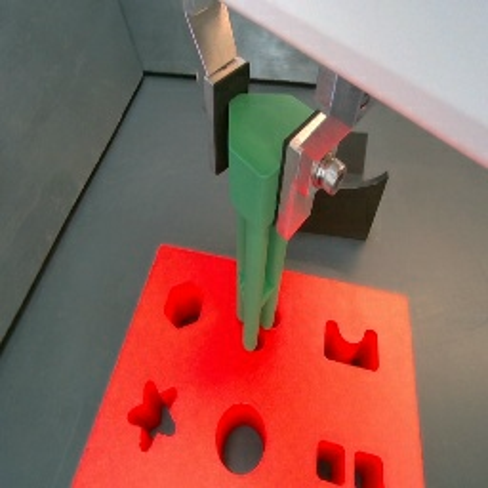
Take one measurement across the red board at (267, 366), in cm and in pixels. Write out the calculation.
Actual span ≈ 23.2 cm
Edges: (117, 366), (412, 366)
Span in the image = 412 - 117 = 295 px
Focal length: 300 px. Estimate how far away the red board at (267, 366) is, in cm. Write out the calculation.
Distance = focal length · actual span / span in the image = 300 · 23.2 / 295 = 23.6 cm
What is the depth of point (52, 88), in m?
0.398
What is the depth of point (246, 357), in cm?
23.7
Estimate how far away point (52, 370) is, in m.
0.291
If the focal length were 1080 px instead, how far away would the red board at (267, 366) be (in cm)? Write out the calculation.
Distance = focal length · actual span / span in the image = 1080 · 23.2 / 295 = 84.9 cm
